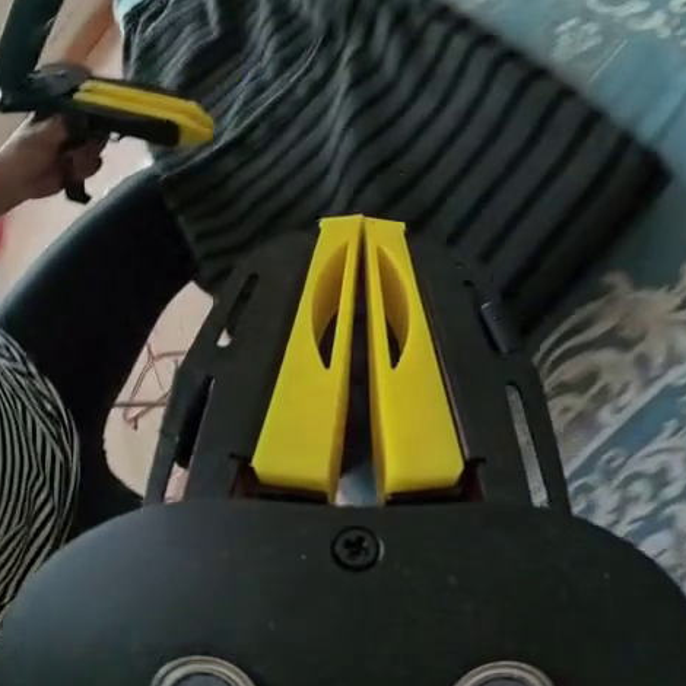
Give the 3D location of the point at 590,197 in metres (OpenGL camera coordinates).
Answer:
(0.157, 0.083, -0.217)

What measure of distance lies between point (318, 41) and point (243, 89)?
0.430 feet

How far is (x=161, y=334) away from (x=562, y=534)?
152.7 centimetres

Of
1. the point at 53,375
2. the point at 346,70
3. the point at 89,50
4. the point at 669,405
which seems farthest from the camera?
the point at 89,50

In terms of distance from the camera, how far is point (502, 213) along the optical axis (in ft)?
0.836

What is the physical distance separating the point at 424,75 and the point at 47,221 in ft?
9.490

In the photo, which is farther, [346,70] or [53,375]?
[53,375]

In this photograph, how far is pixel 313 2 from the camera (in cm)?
37.0

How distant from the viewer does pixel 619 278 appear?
25.5cm

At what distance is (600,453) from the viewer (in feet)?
0.839

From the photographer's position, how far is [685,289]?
0.230 m

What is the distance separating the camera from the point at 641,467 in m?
0.240

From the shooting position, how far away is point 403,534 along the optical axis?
55 mm

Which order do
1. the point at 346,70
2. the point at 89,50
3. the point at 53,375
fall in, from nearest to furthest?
1. the point at 346,70
2. the point at 53,375
3. the point at 89,50

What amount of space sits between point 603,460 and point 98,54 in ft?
12.756

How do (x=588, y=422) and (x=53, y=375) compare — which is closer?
(x=588, y=422)

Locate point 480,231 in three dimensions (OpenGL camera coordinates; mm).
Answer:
(95, 74, -264)

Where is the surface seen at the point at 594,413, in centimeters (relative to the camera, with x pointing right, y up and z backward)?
(17.4, -5.9, -26.0)

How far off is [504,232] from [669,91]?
207mm

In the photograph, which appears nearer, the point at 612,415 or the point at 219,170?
the point at 612,415

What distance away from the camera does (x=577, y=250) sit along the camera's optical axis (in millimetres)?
225

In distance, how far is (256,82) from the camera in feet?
1.391

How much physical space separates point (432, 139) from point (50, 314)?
533mm
